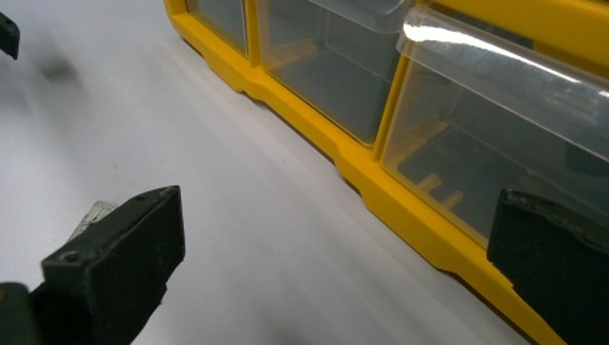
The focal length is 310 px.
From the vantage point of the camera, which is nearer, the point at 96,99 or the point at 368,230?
the point at 368,230

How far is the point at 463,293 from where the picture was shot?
14.8cm

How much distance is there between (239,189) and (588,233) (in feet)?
0.516

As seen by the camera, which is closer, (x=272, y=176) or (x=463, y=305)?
(x=463, y=305)

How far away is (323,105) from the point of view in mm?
192

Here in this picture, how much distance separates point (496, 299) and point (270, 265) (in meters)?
0.102

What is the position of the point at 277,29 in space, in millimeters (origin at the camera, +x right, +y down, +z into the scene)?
(-17, -90, 196)

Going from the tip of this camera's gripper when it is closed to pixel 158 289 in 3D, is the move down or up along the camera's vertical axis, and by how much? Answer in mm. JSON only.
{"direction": "down", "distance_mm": 22}

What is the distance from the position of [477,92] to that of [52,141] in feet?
0.822

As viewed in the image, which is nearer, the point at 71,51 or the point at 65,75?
the point at 65,75

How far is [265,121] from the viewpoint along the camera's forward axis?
0.231 meters

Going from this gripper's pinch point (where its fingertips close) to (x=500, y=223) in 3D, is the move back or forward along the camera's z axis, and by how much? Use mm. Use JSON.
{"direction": "back", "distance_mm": 29}

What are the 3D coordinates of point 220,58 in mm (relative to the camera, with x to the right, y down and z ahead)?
(-66, -90, 246)

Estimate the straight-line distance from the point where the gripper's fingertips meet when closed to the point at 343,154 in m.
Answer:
0.069

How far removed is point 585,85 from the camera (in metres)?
0.081

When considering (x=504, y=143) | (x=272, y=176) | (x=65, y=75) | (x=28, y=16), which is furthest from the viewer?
(x=28, y=16)

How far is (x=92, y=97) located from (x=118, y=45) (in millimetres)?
87

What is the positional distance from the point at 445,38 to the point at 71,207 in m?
0.203

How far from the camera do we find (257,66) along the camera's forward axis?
0.233 metres

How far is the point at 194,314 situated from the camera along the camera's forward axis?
5.47 inches

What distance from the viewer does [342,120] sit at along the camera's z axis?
0.602 feet

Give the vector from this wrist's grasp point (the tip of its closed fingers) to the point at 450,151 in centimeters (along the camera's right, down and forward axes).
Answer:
(5.3, -1.5, 1.9)

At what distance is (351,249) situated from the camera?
0.535 feet

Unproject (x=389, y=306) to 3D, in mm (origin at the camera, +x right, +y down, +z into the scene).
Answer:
(40, 62, 144)

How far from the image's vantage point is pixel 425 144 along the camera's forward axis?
140mm

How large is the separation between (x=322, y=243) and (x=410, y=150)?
6.5 cm

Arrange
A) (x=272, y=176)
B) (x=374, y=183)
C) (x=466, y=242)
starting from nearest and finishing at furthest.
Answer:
(x=466, y=242) → (x=374, y=183) → (x=272, y=176)
